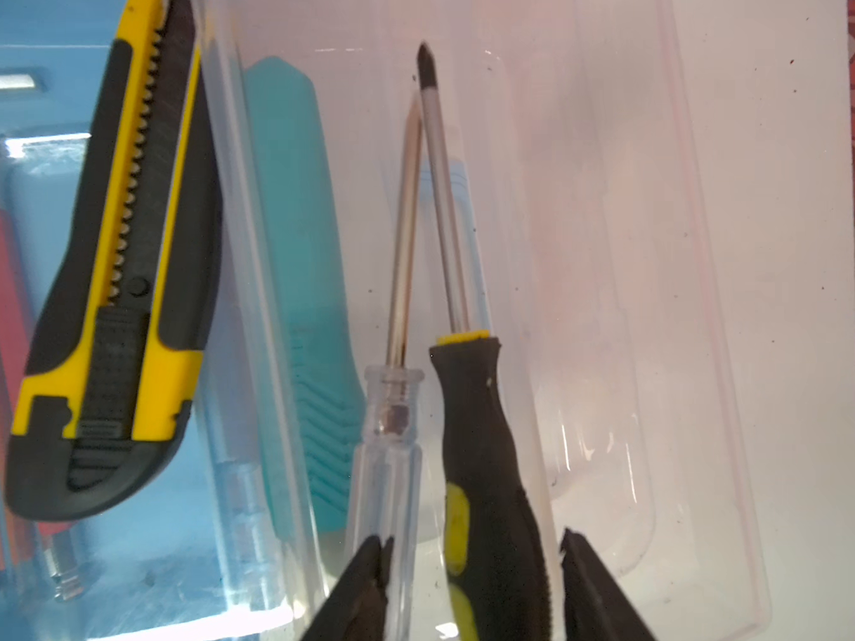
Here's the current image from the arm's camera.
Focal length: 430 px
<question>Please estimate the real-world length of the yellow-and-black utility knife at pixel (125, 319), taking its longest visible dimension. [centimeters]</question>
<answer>13.5 cm</answer>
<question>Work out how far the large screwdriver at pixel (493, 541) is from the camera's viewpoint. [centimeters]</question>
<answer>10.1 cm</answer>
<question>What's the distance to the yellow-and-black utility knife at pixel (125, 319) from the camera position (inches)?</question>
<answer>4.6 in</answer>
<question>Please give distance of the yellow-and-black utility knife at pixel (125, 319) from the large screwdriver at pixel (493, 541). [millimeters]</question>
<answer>112 mm</answer>
